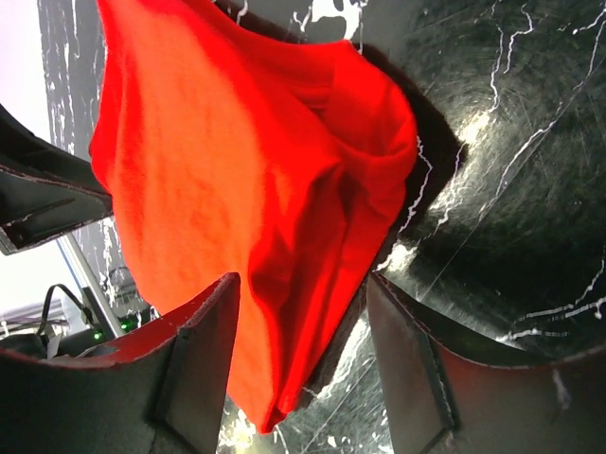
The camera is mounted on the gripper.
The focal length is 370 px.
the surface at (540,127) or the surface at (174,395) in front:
The surface at (174,395)
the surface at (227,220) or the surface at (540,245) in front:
The surface at (540,245)
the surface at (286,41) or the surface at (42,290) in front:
The surface at (286,41)
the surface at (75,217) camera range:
293 mm
